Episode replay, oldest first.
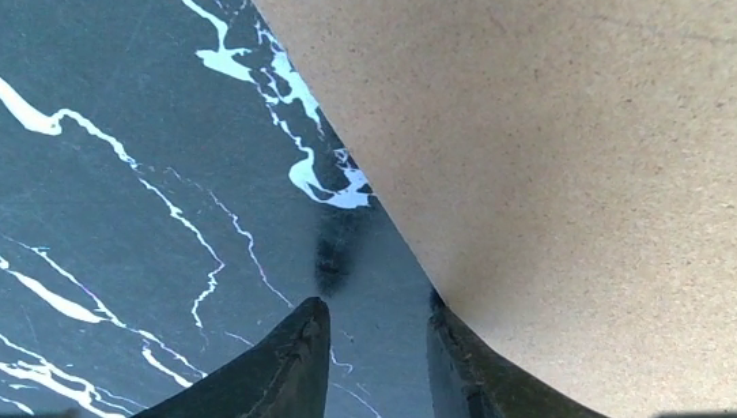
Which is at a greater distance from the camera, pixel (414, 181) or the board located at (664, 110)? Pixel (414, 181).
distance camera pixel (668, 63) Roughly 8.8 cm.
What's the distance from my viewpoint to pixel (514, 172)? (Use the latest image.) Roughly 10.8 cm.
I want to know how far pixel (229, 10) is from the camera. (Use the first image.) Roughly 9.9 cm.
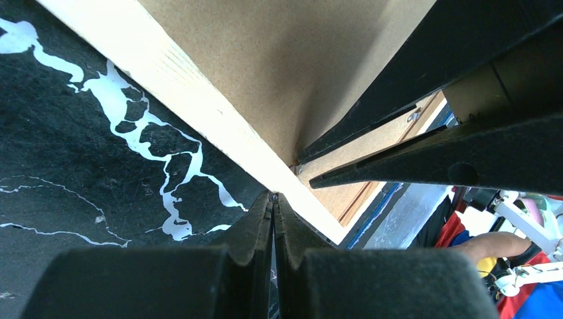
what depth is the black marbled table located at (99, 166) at Roughly 9.8 cm.
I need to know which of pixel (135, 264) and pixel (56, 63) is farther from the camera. Pixel (56, 63).
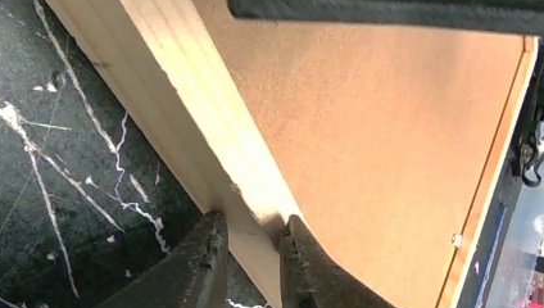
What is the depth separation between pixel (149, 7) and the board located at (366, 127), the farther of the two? Roughly 11.9 cm.
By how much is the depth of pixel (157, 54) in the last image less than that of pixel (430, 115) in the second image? 15.9 cm.
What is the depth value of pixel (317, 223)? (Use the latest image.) Roughly 19.4 cm.
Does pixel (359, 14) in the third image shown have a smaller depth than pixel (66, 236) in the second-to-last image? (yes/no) Yes.
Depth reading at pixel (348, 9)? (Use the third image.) Roughly 7.9 cm.
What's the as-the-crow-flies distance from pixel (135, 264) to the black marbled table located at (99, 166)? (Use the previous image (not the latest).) Roughly 8.0 cm.
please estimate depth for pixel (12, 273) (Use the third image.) Roughly 10.4 cm.
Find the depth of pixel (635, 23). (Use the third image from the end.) Roughly 8.5 cm.
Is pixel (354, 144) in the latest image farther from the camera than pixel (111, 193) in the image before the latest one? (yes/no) Yes.
